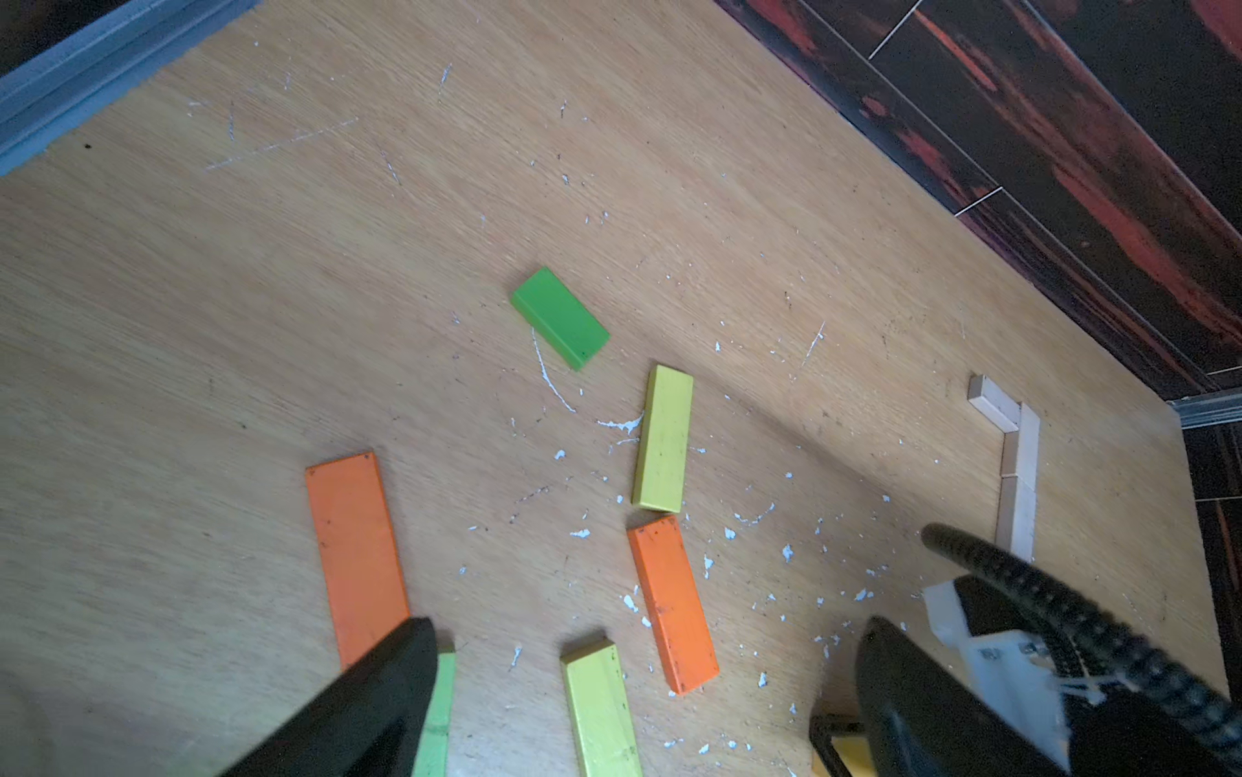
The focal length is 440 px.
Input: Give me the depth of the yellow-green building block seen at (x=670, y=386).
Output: 293 mm
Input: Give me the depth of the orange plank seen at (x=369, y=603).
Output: 198 mm
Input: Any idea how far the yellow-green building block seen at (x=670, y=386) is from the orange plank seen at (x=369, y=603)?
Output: 197 mm
